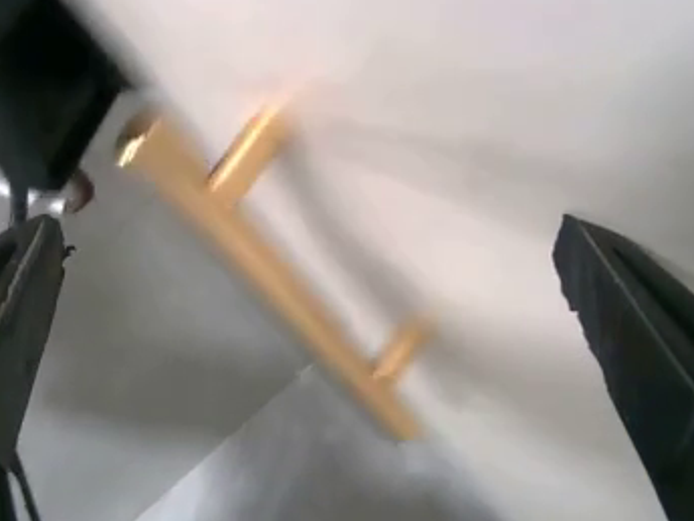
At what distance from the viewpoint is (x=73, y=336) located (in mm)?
792

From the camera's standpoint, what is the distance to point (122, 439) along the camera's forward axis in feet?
3.039

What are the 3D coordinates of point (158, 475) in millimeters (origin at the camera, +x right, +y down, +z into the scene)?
(-297, 338, 1006)

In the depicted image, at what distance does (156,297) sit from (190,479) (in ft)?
1.178

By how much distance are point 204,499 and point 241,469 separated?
0.254 ft

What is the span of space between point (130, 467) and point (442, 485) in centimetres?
46.5

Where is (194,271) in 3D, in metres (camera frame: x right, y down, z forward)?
(-0.197, 0.014, 0.829)

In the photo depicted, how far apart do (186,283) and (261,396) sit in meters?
0.269

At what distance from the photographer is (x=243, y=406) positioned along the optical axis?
1.015 meters

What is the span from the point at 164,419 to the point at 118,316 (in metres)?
0.214

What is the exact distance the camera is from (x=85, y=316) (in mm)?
786

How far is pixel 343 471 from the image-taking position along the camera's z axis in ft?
2.951

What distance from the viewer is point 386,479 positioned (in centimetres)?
86.5

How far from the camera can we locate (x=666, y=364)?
0.317ft

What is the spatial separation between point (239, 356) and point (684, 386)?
35.07 inches

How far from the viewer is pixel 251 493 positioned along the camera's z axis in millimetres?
955

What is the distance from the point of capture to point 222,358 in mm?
938

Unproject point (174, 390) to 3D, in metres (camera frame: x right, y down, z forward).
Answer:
(-0.249, 0.187, 0.926)
